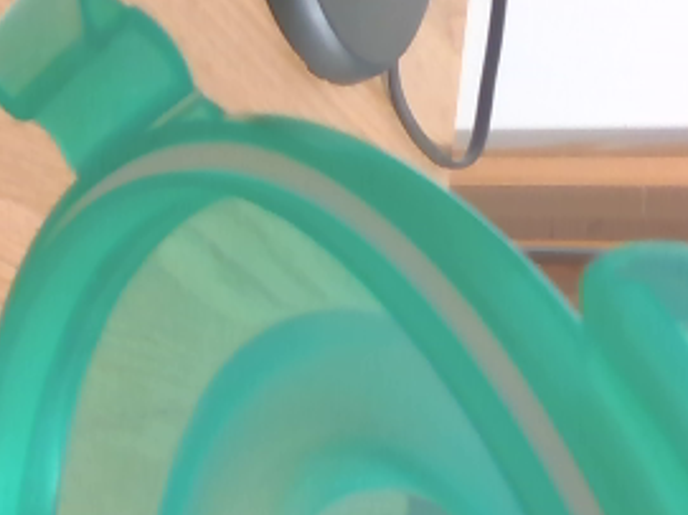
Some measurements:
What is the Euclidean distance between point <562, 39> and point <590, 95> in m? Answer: about 0.083 m
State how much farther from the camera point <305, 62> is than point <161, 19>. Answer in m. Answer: about 0.091 m
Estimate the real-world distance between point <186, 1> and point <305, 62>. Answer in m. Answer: about 0.084 m
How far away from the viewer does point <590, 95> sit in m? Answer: about 0.985 m
